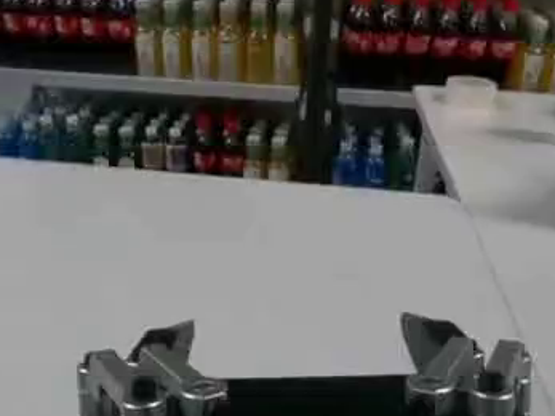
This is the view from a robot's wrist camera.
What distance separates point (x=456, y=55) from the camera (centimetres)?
130.7 centimetres
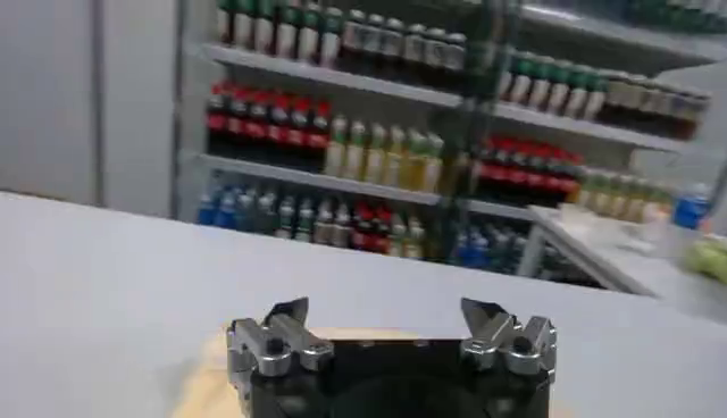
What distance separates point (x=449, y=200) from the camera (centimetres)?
132.6 centimetres
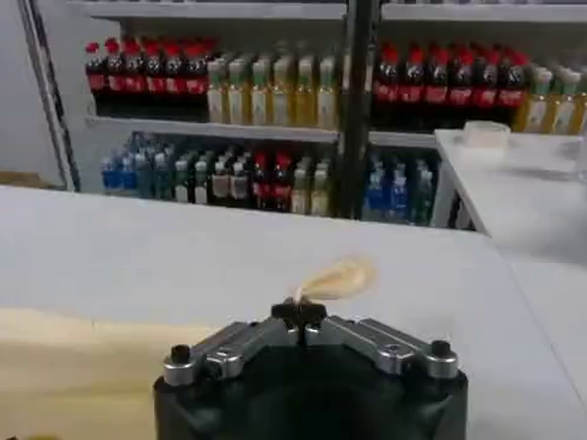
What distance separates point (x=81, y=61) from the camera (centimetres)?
191.3 centimetres
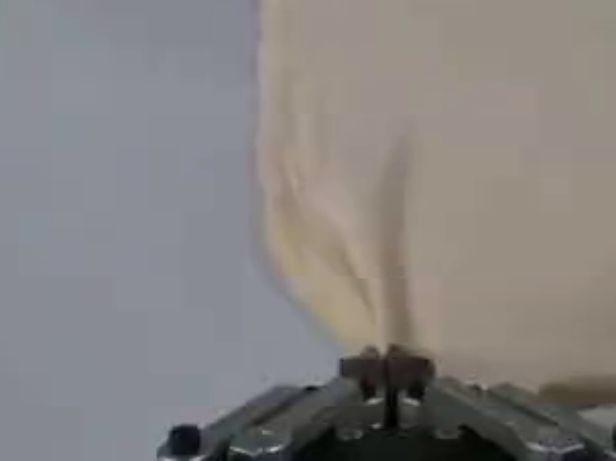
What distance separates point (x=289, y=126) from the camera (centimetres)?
36.0 centimetres
